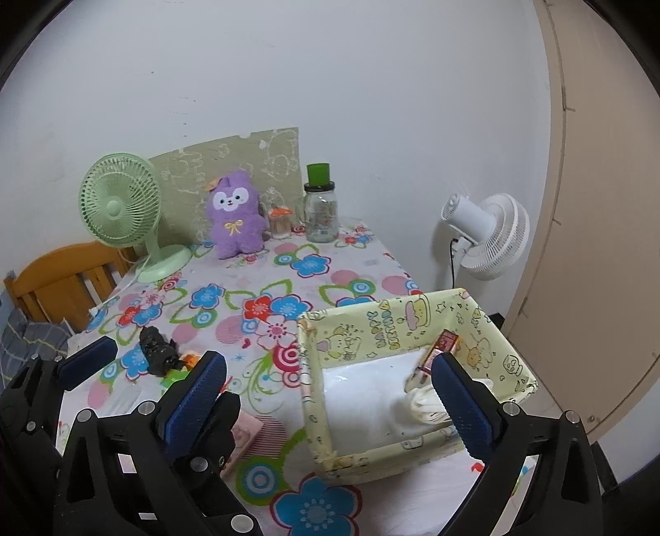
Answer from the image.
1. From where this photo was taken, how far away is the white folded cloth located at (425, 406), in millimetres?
173 millimetres
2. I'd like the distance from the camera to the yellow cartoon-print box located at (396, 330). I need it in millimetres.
276 millimetres
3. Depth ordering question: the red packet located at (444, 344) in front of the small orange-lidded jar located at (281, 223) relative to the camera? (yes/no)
Yes
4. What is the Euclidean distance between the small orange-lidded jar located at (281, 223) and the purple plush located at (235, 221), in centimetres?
12.0 centimetres
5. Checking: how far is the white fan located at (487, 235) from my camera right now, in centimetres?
63.0 centimetres
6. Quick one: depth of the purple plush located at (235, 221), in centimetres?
54.9 centimetres
